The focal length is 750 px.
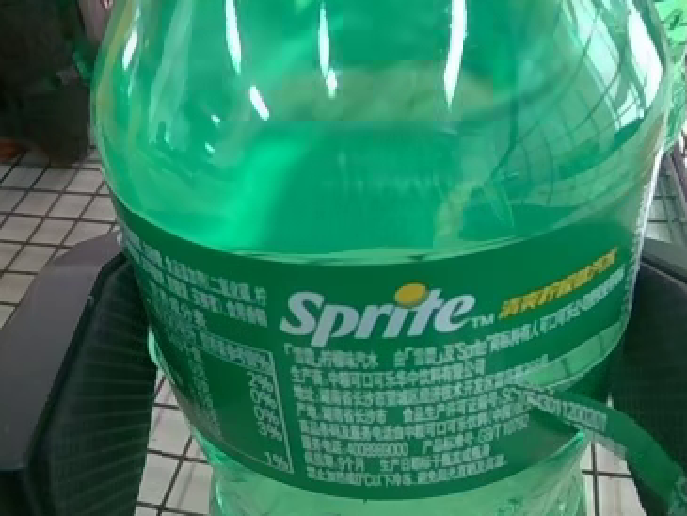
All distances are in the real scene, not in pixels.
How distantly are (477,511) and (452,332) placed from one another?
0.029m

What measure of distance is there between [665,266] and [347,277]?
4.1 cm

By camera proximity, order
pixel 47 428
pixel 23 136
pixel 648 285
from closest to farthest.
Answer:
pixel 47 428
pixel 648 285
pixel 23 136

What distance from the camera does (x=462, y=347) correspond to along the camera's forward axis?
0.065 metres

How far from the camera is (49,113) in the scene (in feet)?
0.800

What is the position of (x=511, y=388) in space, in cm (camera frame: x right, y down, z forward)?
(1.5, 1.2, 7.0)

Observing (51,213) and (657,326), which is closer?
(657,326)

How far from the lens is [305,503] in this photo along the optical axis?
8.3cm

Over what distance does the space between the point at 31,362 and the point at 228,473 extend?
0.032 meters

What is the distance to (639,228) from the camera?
71 millimetres

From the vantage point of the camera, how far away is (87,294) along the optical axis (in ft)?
0.247

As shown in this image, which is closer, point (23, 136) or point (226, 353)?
point (226, 353)

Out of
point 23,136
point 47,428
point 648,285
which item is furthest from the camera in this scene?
point 23,136

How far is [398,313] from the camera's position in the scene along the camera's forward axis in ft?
0.204

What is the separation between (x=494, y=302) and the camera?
0.207 feet

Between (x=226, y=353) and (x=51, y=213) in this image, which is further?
(x=51, y=213)

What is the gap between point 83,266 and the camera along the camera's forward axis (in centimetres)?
7.9

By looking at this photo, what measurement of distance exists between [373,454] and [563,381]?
2.0cm

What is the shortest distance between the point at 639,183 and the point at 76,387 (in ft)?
0.174

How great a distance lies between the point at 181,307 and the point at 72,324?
0.012m

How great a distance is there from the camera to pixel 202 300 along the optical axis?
0.217 ft

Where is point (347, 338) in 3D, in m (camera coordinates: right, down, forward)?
(0.000, 0.007, 0.064)

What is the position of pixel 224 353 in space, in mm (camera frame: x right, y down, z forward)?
(-11, 9, 69)
